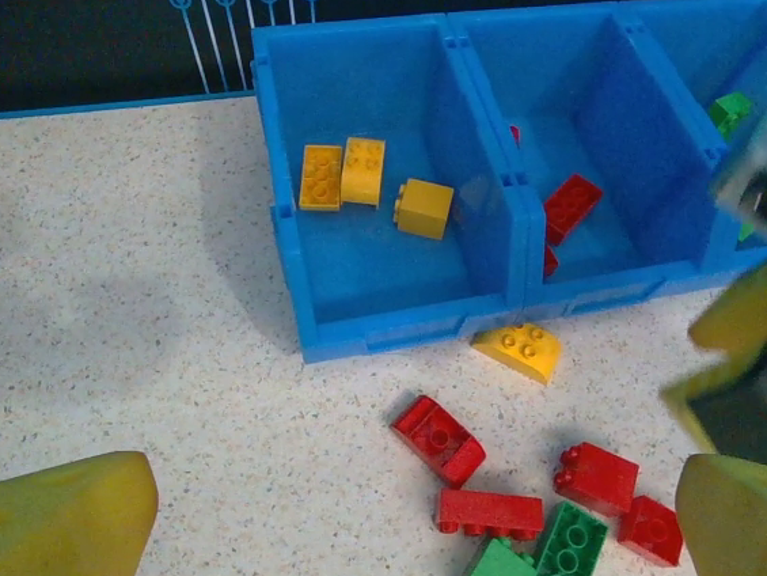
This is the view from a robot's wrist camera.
- tool tip to the blue tray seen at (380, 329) (metres): 0.254
- the yellow lego side-to-side offset from the gripper axis (metres): right: 0.077
- the yellow lego along-axis offset from the gripper tips (metres): 0.260
